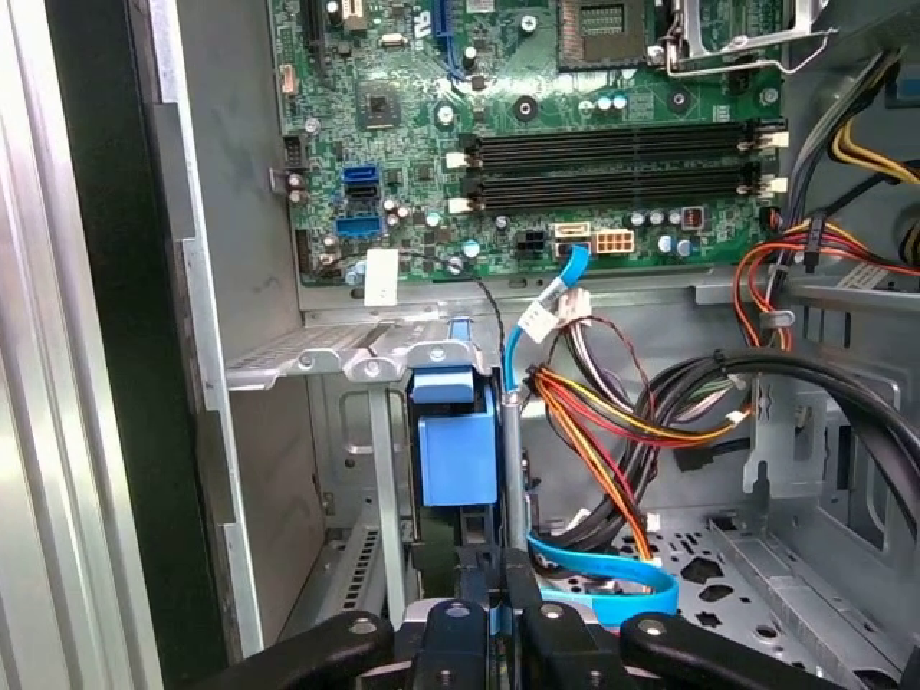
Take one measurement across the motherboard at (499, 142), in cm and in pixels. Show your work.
True span ≈ 23.2 cm
Endpoints: (285, 142), (775, 142)
Span in pixels = 775 - 285 = 490 px
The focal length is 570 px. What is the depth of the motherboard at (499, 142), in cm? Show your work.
Distance = focal length × true span / span in pixels = 570 × 23.2 / 490 = 27.0 cm
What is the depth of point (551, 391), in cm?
26.4
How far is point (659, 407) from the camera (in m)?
0.26
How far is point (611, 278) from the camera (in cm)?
30.0
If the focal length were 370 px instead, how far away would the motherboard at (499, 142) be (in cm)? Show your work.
Distance = focal length × true span / span in pixels = 370 × 23.2 / 490 = 17.5 cm
